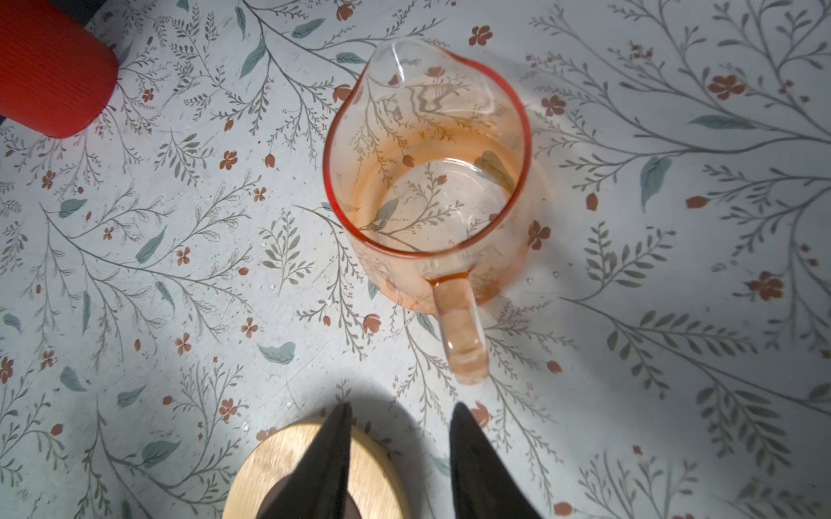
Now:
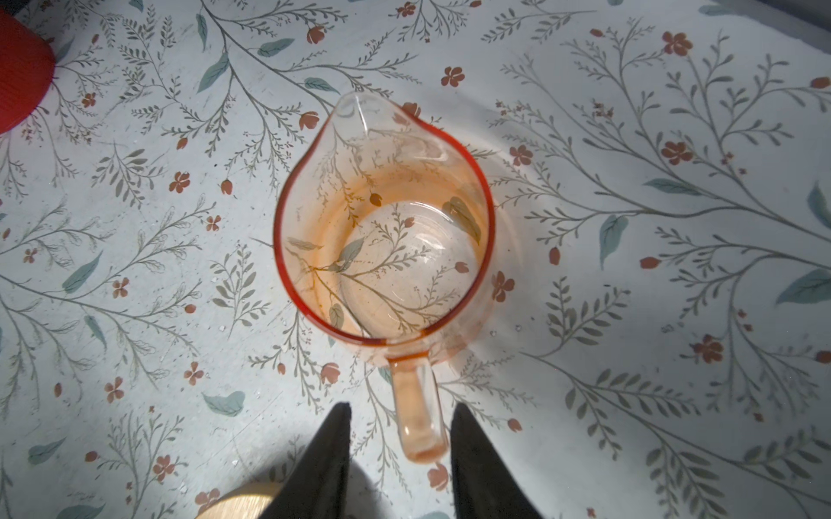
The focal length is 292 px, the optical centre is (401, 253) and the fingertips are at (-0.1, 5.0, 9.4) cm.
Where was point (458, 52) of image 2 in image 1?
[486, 10]
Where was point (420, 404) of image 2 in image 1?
[463, 317]
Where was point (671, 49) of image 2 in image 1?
out of view
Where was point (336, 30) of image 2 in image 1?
[364, 4]
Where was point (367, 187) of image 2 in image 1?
[399, 149]
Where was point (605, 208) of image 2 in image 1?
[646, 150]
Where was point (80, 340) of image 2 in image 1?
[153, 302]
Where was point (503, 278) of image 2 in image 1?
[538, 227]
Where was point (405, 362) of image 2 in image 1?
[448, 282]
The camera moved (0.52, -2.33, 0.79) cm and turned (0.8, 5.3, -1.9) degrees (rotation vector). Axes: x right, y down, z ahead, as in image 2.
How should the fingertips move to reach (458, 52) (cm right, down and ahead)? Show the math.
In image 1: (486, 10)
Lens distortion: small, but non-square pixels can throw off triangulation
Depth ≈ 21.2 cm
Right of the camera ≈ 4.2 cm
Down from the camera ≈ -13.7 cm
Offset = (right, down, depth) - fingertips = (4.2, -13.7, 21.2) - (-0.1, 5.0, 9.4) = (4.3, -18.7, 11.8) cm
Between the fingers? no
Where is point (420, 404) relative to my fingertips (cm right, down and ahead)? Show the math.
In image 1: (463, 317)
Lens distortion: small
With the camera's turn undone = (463, 317) rotated by (-0.8, -5.3, 1.9) degrees = (433, 322)
Shift in y = 322 - 404 = -82 px
Pixels from centre = 322 - 253 = 69 px
Depth = (focal length · move down - pixels from centre · move ahead) / shift = (292 · (-2.33) - 69 · 0.79) / (-82) = (-680.36 - 54.51) / (-82) = -734.87 / (-82) = 9.0 cm
Right of the camera ≈ 0.6 cm
Down from the camera ≈ 4.4 cm
Offset = (right, down, depth) - fingertips = (0.6, 4.4, 9.0) - (-0.1, 5.0, 9.4) = (0.7, -0.6, -0.4) cm
Between the fingers? yes
